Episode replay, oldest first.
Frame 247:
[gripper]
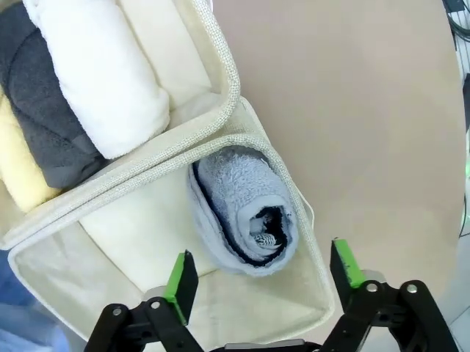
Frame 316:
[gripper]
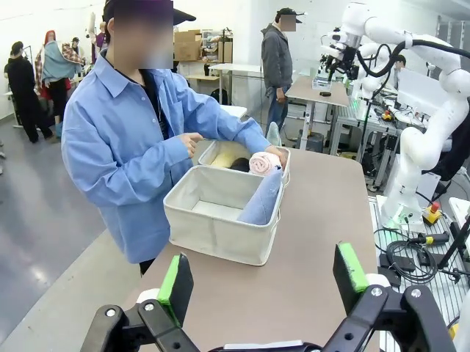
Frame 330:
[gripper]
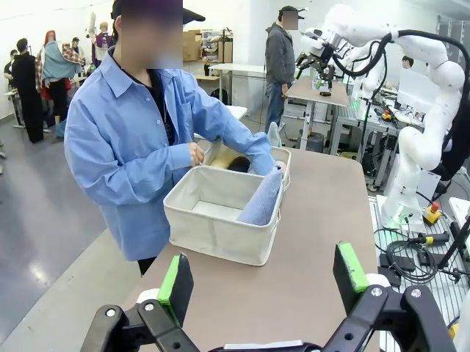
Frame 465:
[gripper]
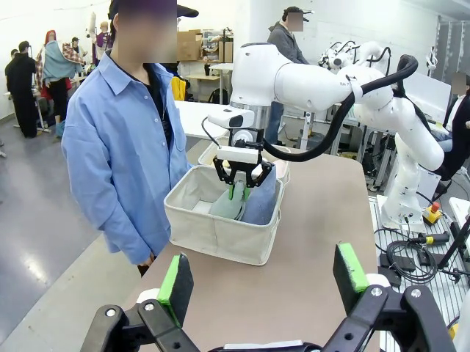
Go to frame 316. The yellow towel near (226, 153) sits 101 cm from the camera.
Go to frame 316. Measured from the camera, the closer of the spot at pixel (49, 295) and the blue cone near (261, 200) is the blue cone near (261, 200).
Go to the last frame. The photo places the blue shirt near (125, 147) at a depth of 72 cm.
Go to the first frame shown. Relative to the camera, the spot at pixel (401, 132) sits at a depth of 30 cm.
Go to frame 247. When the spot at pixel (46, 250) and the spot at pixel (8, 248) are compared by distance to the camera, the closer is the spot at pixel (8, 248).
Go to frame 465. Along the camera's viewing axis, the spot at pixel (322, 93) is 48 cm out.
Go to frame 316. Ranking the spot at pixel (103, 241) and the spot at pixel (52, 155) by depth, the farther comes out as the spot at pixel (52, 155).
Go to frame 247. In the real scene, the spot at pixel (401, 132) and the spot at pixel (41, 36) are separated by 43 cm, point to point.
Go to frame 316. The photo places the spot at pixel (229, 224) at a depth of 62 cm.
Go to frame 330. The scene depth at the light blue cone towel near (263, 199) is 70 cm.
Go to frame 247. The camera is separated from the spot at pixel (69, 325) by 23 cm.
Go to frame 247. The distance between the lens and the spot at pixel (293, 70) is 27 cm.
